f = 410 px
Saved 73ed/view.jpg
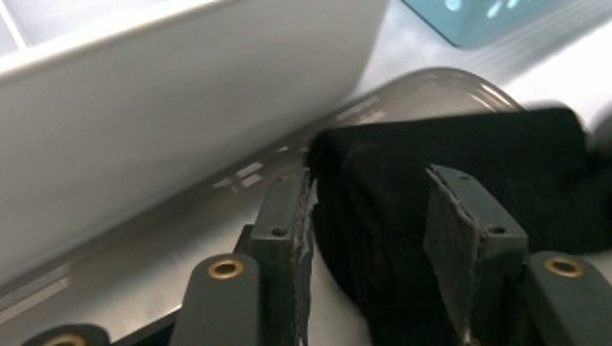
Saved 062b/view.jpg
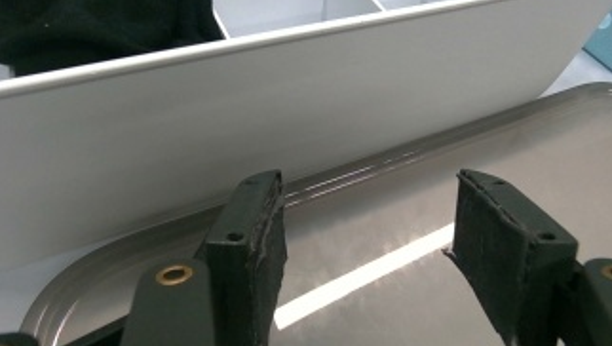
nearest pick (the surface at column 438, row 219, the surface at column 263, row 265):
surface at column 263, row 265
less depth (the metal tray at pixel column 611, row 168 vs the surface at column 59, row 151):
surface at column 59, row 151
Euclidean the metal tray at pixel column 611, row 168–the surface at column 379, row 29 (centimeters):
15.2
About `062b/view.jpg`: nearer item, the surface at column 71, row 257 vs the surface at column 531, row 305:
surface at column 531, row 305
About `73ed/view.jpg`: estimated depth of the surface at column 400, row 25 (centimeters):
21.0
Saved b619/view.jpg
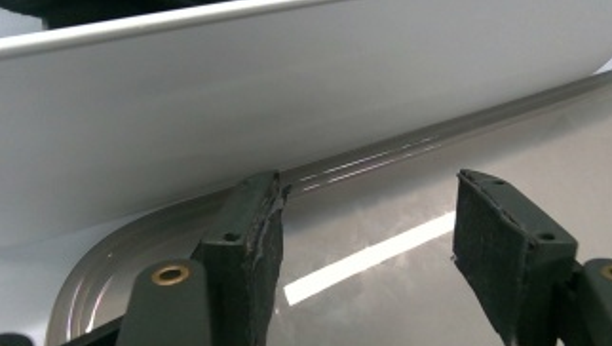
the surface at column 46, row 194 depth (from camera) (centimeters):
11.1
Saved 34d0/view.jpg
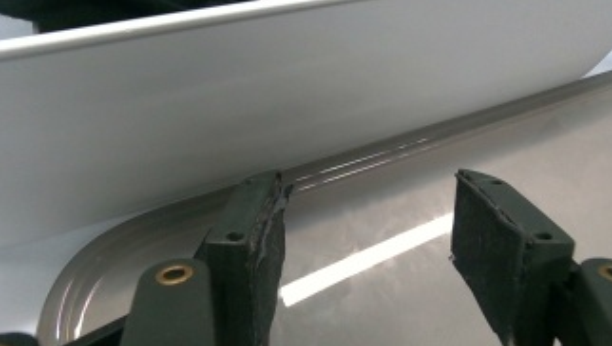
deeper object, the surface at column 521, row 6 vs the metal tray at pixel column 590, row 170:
metal tray at pixel column 590, row 170
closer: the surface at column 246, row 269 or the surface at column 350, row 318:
surface at column 246, row 269
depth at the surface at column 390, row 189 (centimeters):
15.6
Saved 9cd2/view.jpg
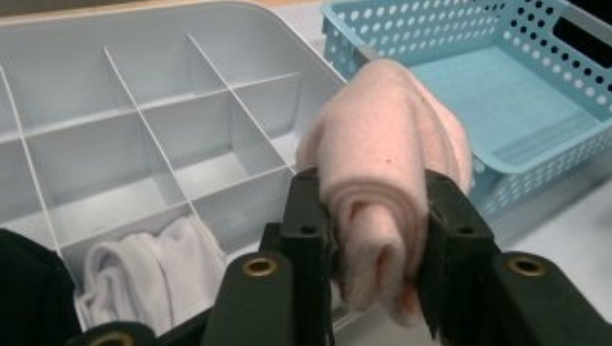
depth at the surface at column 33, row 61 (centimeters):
27.9
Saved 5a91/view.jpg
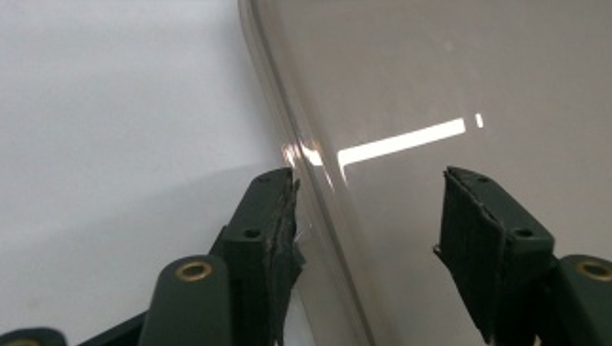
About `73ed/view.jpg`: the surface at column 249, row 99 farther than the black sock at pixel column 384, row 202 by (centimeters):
3.1
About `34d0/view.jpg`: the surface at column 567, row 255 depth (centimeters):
6.1
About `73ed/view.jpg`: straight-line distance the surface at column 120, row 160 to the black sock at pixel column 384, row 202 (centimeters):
7.2
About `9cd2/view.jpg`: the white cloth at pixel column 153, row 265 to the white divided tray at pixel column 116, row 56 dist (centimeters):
18.8
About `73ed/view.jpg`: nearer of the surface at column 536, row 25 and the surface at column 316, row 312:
surface at column 316, row 312
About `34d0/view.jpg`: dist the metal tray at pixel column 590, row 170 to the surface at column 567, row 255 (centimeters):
13.7
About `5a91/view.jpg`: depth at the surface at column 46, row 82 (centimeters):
11.5
